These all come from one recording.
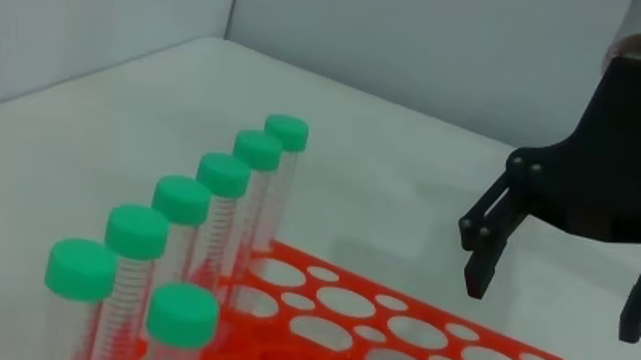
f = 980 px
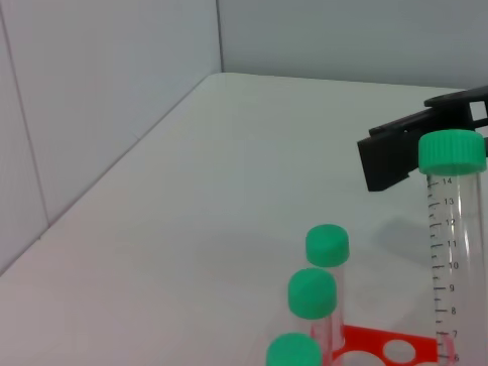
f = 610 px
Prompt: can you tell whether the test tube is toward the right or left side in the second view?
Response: right

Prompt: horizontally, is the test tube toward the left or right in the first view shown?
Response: left

